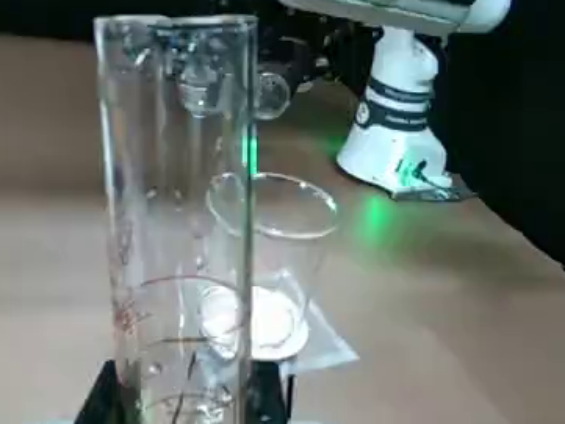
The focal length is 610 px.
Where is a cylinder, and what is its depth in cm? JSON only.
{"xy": [176, 77], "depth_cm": 11.3}
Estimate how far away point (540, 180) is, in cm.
101.5
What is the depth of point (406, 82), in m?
1.026
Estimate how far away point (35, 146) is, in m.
1.005
